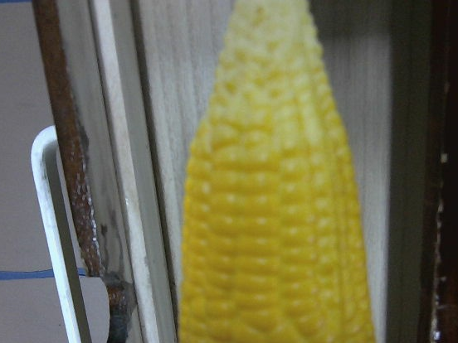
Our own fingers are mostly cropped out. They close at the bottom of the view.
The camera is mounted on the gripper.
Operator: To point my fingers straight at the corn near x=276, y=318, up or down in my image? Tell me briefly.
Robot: Camera frame says up.
